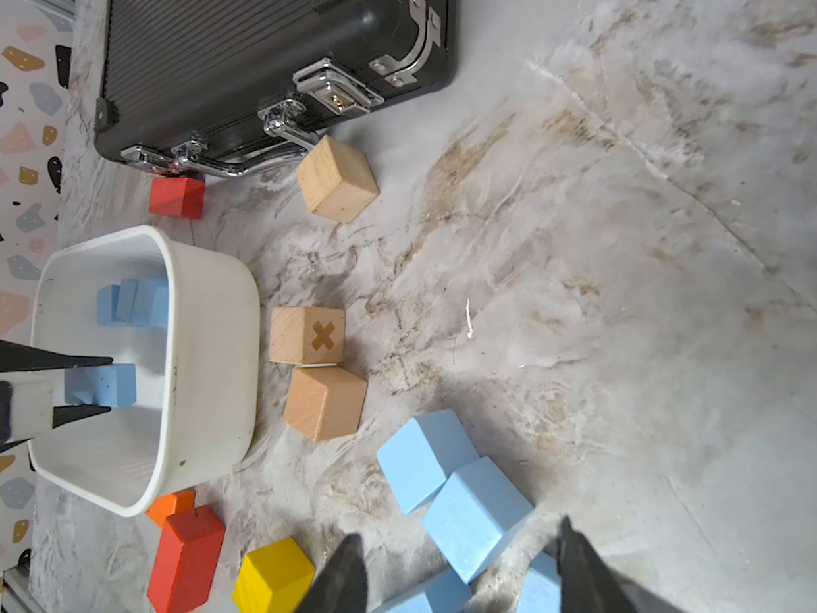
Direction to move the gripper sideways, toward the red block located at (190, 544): left.
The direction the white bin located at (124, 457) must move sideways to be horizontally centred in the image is right.
